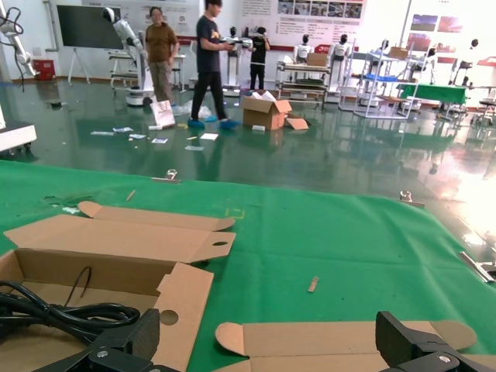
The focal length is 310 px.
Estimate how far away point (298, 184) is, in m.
2.622
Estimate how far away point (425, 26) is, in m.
4.927
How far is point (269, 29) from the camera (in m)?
5.380
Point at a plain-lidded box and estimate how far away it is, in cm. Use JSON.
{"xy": [267, 114], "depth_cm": 397.9}
